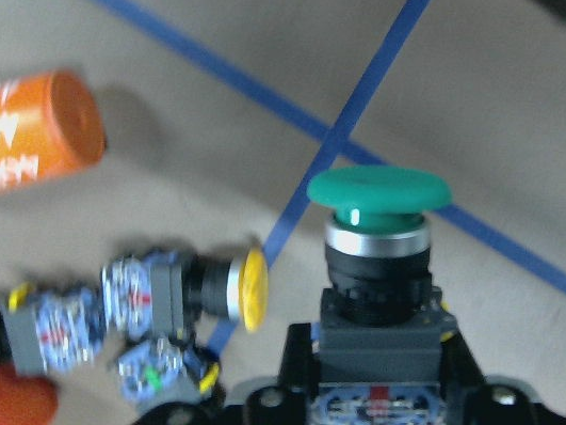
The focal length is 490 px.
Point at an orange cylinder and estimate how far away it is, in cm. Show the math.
Location: (49, 121)
Edges: (32, 76), (53, 177)
Size in the image = sqrt((53 - 32)^2 + (177 - 76)^2) = 103 px
Real size: about 4.5 cm
Depth = focal length * real size / size in the image = 490 * 4.5 / 103 = 21.4 cm
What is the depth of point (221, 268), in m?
0.241
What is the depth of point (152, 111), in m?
0.254
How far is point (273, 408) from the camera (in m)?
0.108
